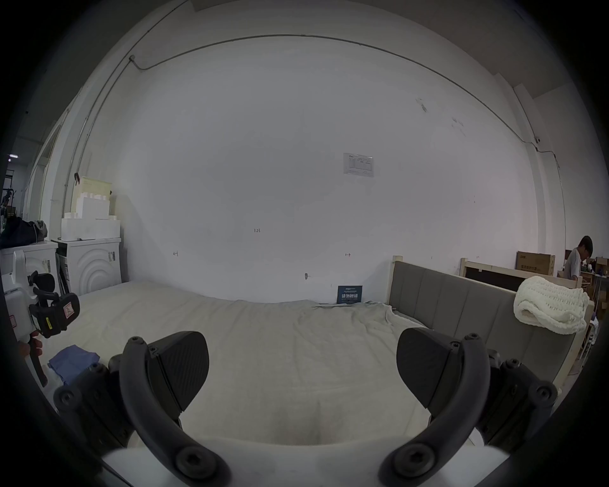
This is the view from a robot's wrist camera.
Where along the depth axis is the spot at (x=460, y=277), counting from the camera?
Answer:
0.546 m
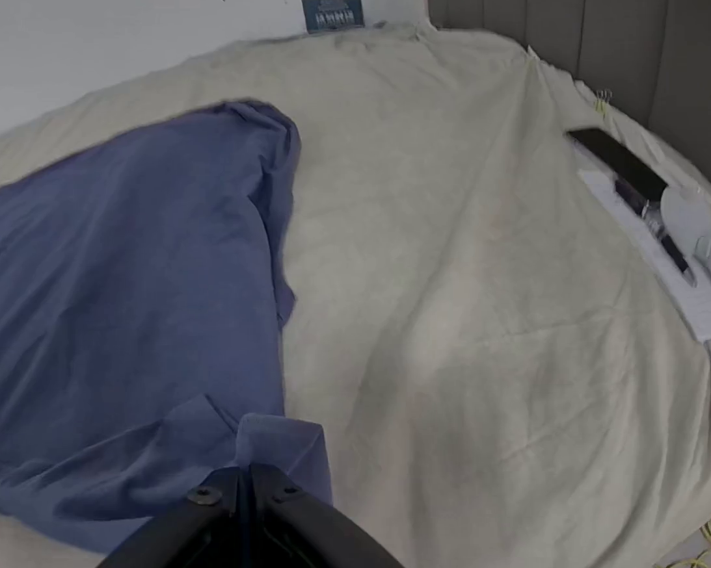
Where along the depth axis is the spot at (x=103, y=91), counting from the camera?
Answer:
0.762 m
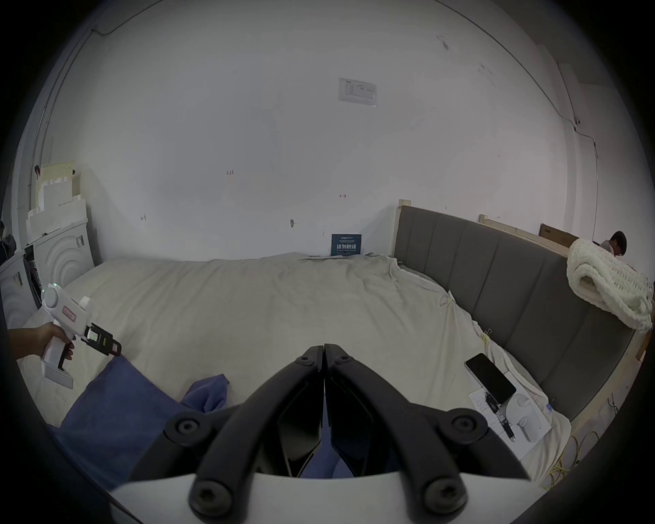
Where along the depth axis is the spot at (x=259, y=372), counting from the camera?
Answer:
0.349 m
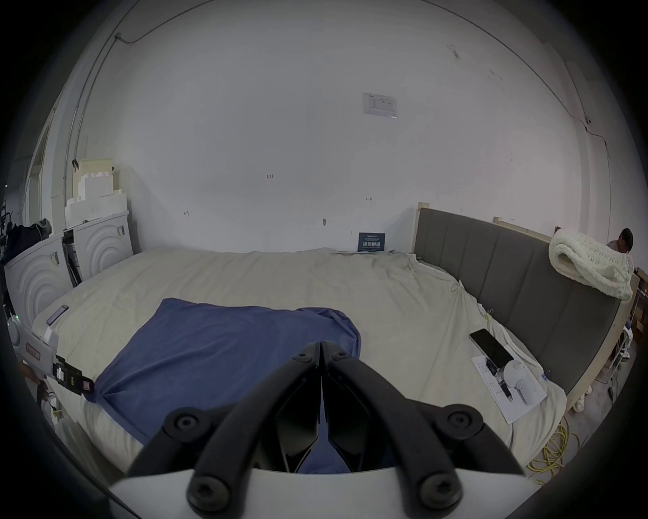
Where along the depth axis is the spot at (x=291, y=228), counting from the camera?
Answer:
1.181 m
